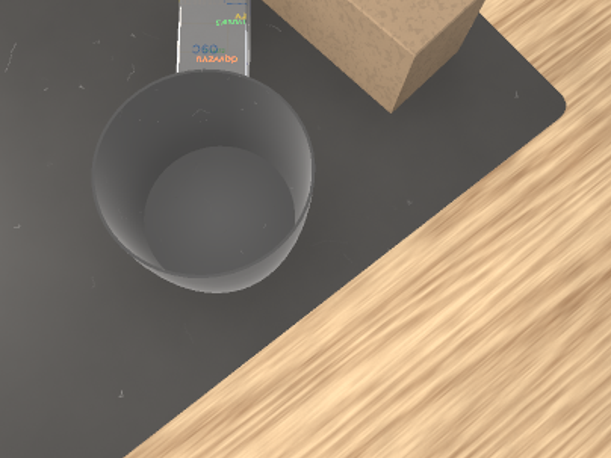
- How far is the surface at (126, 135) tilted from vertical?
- 2 degrees
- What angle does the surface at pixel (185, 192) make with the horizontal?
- 0 degrees
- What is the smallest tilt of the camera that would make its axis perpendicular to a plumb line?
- 74 degrees
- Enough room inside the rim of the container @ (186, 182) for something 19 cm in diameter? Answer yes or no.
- no
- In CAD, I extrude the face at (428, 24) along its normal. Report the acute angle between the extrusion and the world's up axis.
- 0 degrees
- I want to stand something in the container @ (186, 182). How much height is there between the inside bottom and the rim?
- 7 cm
